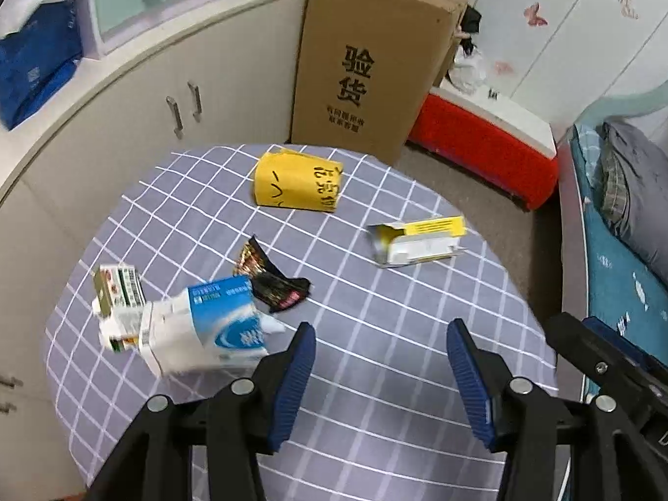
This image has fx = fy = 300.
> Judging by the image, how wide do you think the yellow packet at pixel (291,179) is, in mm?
61 mm
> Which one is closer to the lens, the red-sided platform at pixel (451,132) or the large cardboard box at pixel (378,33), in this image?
The large cardboard box
